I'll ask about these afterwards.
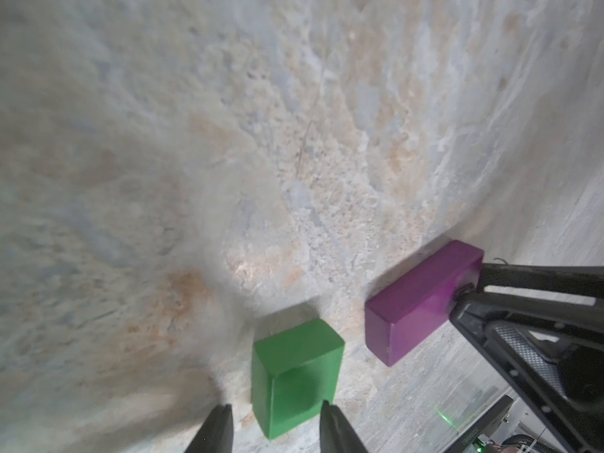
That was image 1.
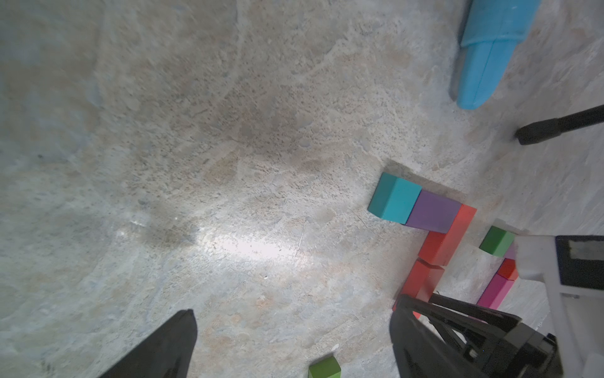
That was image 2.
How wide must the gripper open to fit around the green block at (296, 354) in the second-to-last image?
0.033m
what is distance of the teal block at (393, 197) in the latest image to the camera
0.148m
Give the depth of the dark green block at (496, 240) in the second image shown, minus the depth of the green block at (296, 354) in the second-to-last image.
0.158m
